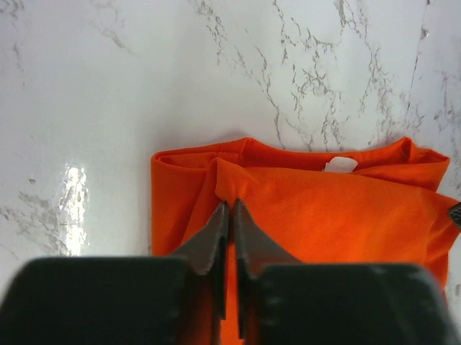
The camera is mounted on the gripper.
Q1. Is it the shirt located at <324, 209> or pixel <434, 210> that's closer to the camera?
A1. It looks like the shirt located at <324, 209> is nearer.

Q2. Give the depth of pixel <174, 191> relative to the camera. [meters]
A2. I'd estimate 0.166 meters.

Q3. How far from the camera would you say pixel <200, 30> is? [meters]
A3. About 0.171 meters from the camera.

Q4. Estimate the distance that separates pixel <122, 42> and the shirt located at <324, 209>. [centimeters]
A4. About 15.8 centimeters.

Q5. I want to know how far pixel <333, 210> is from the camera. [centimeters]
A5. 18.5 centimeters from the camera.

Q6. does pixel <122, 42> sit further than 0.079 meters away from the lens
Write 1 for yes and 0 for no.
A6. 1

